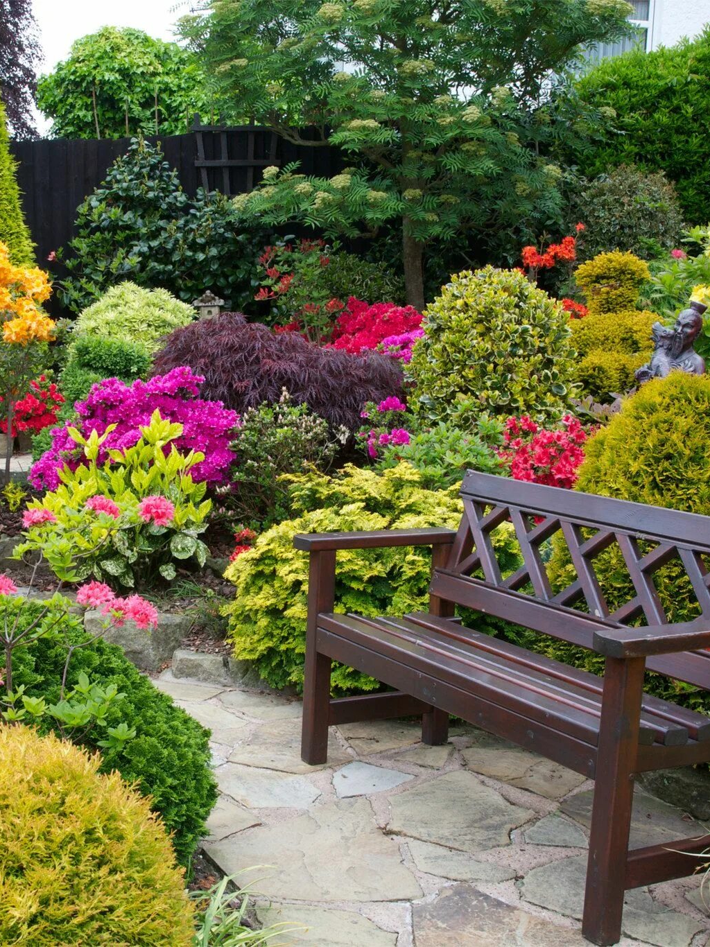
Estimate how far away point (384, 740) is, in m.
3.87
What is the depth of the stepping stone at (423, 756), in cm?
364.5
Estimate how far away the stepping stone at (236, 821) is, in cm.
314.5
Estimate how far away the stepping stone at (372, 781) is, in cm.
344.7
